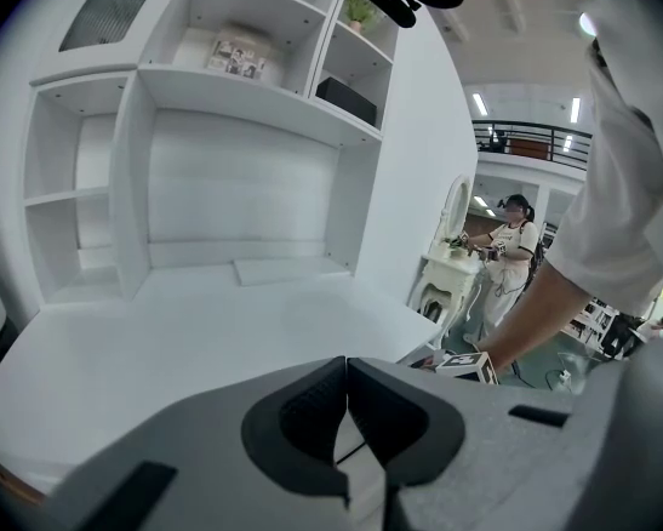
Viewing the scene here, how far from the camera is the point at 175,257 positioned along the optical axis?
502mm

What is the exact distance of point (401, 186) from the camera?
0.98 metres

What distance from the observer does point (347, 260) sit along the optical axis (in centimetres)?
72.6

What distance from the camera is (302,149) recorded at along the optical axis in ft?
2.07

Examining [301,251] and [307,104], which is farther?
[301,251]

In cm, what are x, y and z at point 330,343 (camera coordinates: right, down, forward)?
(-0.3, 15.2, 33.8)

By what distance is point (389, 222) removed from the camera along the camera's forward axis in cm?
103.4

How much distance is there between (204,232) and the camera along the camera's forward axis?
0.55m

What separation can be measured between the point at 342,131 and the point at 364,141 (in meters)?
0.09

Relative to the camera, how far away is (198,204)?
0.51 m

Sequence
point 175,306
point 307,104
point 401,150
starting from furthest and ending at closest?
point 401,150 → point 307,104 → point 175,306

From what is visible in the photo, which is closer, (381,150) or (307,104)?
(307,104)

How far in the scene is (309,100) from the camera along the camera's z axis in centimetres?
37.0

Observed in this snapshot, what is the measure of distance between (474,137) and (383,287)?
202.5 cm

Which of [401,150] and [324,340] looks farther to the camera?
[401,150]

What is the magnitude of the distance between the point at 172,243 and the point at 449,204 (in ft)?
6.23

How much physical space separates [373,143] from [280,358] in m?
0.69

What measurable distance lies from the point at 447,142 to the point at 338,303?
1569 mm

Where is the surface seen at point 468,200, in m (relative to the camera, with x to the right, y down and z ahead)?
(1.507, -0.733, 1.670)

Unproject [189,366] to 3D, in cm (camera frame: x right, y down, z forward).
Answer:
(-21.8, 15.2, 22.1)

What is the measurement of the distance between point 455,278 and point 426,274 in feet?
0.85

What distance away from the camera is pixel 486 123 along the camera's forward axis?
2588 millimetres

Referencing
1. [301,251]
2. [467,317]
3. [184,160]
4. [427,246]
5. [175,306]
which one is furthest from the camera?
[467,317]
